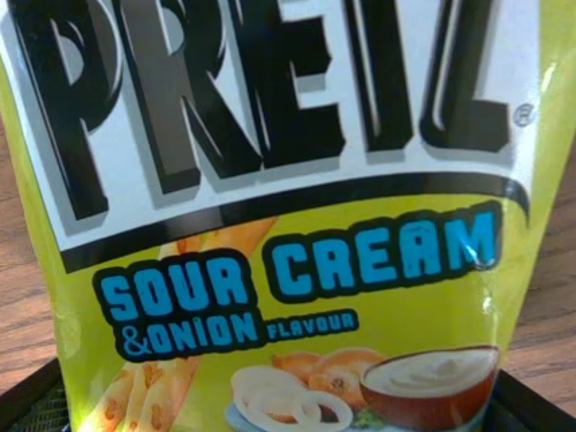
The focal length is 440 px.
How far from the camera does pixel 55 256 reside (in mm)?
61

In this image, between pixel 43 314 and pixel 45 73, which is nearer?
pixel 45 73

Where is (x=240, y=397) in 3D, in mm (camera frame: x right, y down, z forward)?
(-7, 26, 63)

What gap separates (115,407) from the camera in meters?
0.07

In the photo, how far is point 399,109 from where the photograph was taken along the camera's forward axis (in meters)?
0.06

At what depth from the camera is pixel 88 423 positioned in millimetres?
67

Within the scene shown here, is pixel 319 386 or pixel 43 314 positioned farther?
pixel 43 314

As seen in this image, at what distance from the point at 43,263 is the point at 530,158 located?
0.224ft

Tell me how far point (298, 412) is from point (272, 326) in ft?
0.04

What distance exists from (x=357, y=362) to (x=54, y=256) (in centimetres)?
4.5

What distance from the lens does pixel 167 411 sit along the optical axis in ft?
0.21

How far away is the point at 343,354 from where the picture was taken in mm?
61

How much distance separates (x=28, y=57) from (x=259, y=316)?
1.82 inches

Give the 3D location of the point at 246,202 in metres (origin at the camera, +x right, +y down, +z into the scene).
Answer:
(-0.005, -0.002, 0.057)

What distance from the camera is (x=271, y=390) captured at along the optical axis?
0.205ft

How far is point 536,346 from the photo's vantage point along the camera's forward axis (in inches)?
4.05

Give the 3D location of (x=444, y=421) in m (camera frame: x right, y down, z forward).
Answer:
(0.022, 0.029, 0.064)

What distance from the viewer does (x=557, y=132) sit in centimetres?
5.8

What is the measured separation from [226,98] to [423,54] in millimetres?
24
